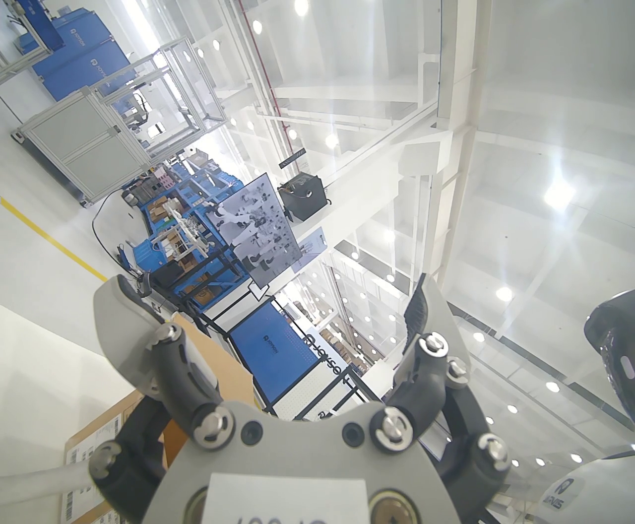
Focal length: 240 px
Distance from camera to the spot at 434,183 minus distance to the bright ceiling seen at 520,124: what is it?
0.77 metres
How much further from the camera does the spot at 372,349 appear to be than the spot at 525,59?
5.23 metres
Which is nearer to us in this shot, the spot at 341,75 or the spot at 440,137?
the spot at 440,137
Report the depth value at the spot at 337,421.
0.06 metres
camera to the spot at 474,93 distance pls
2.60 metres
